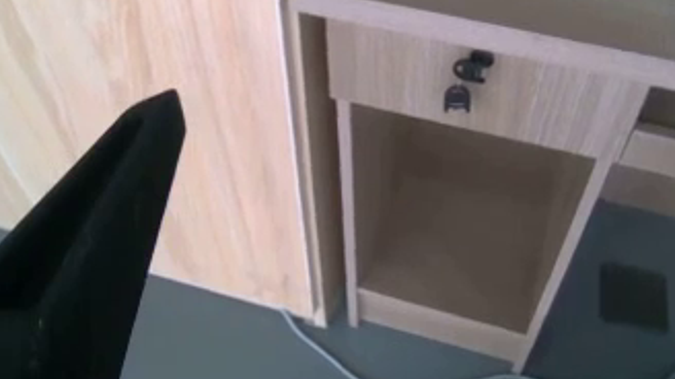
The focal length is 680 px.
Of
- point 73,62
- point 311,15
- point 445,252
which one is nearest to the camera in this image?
point 311,15

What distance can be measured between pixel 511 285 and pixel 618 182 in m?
0.317

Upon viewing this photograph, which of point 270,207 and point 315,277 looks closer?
point 270,207

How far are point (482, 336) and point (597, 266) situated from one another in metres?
0.264

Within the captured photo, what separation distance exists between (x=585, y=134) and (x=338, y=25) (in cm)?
25.0

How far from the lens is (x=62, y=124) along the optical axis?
83.7cm

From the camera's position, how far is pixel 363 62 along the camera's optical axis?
0.621 meters

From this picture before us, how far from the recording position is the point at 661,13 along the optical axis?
21.34 inches

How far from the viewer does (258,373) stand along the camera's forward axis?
107.3cm

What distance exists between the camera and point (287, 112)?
691 mm

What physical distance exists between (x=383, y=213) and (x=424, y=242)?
0.265 ft

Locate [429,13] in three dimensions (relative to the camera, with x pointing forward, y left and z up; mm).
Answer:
(543, -76, 144)

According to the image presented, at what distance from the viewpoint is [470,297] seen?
1.012 metres

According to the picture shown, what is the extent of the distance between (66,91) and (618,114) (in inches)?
23.37

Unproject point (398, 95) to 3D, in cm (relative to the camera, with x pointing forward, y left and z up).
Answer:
(64.0, -5.9, 8.9)

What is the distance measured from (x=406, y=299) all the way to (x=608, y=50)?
57.8 cm

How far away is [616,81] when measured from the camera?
21.74 inches

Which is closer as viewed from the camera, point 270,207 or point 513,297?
point 270,207

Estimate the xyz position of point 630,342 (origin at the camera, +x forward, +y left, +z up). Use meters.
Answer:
(1.062, -0.465, -0.243)

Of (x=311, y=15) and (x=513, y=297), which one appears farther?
(x=513, y=297)

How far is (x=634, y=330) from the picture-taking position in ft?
3.516

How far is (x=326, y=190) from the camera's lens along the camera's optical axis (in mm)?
845

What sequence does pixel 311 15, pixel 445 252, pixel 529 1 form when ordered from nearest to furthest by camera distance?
pixel 529 1 < pixel 311 15 < pixel 445 252
